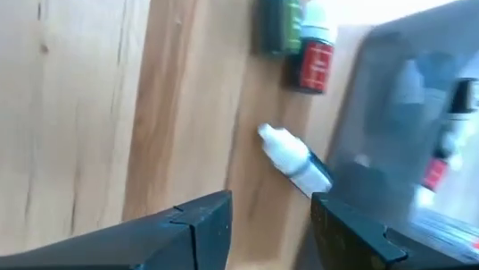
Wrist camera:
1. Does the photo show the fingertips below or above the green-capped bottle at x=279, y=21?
below
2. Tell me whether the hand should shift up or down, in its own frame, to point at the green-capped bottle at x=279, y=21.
up
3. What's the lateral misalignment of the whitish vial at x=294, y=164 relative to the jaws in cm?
right by 1.2
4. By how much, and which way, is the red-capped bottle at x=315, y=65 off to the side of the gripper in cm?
right by 2.0
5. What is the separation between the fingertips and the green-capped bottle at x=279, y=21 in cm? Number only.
7.2
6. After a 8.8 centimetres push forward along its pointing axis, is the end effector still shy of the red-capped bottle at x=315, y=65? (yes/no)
no
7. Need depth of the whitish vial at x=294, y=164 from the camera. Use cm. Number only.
13.9
